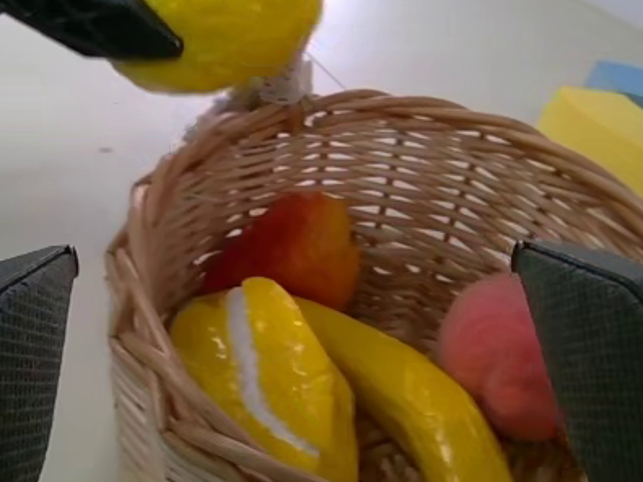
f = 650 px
What depth would a depth sensor at the camera report for the spot at pixel <432, 305>?

~303 mm

At which pixel can you see an orange-red fruit, and how far away, in mm?

<290, 249>, 264 mm

So how far away from us is the spot at pixel <551, 232> in this picture?

~268 mm

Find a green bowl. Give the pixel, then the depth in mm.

This photo doesn't show any green bowl.

